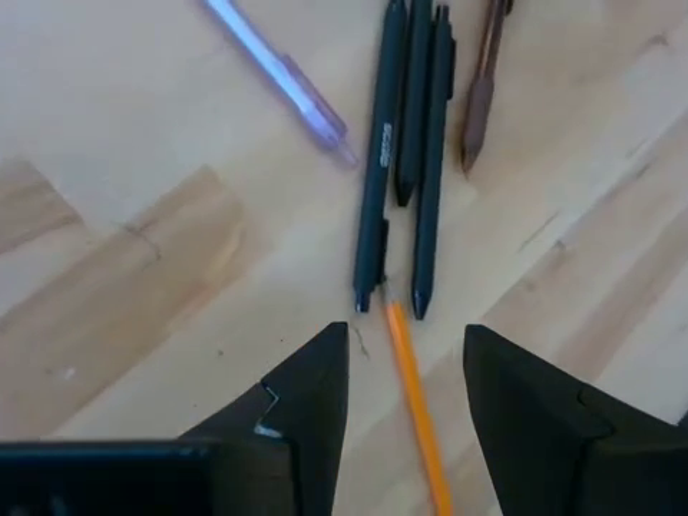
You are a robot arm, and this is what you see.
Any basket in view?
no
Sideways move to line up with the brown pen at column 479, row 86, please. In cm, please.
right 4 centimetres
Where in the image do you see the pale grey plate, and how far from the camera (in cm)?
can't see any pale grey plate
